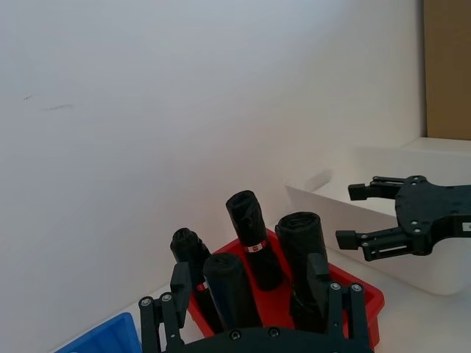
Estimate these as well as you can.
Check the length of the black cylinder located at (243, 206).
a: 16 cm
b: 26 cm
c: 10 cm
a
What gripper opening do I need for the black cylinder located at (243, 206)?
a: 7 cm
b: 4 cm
b
